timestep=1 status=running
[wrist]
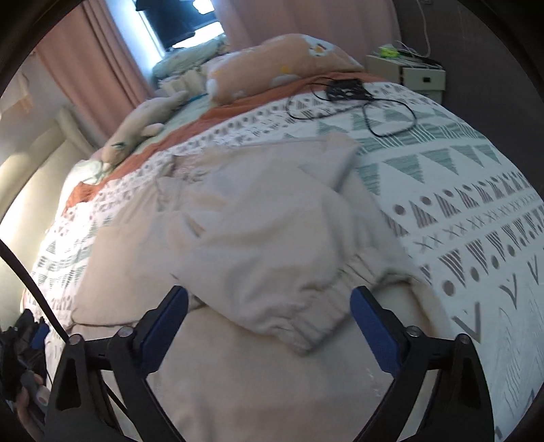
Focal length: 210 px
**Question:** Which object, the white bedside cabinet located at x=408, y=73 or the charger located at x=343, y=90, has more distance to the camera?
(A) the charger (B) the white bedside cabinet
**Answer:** B

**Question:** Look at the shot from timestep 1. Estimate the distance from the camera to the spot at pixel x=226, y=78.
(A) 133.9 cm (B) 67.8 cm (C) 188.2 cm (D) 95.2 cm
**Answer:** B

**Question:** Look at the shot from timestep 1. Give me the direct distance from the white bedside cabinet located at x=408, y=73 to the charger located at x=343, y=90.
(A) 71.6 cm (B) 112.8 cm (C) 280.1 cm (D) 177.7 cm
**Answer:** A

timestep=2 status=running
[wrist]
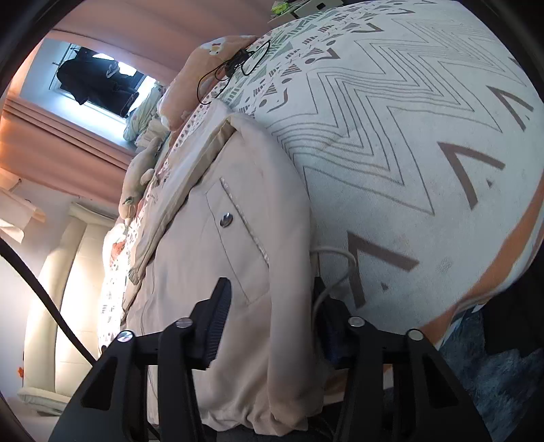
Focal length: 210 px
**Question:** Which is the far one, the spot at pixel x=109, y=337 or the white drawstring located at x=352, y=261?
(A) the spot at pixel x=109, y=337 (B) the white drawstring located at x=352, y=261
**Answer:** A

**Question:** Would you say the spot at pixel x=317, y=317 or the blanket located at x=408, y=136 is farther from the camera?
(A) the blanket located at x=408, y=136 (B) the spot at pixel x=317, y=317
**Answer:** A

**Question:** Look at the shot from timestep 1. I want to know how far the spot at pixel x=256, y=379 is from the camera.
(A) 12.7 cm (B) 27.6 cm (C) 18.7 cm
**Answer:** C

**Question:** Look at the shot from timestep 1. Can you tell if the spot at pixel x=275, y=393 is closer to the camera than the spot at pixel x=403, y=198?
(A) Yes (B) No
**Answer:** A

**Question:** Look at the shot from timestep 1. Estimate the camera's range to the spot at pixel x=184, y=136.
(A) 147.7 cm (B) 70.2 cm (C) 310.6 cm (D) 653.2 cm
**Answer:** B

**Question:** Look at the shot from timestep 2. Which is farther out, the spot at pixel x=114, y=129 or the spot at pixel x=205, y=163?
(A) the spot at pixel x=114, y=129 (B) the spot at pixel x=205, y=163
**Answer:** A

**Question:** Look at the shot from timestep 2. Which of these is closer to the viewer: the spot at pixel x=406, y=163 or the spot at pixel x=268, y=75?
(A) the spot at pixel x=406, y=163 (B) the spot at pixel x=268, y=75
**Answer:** A

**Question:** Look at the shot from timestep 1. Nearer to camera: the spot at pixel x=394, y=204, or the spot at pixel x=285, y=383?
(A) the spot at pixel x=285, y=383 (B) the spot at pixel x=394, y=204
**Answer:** A

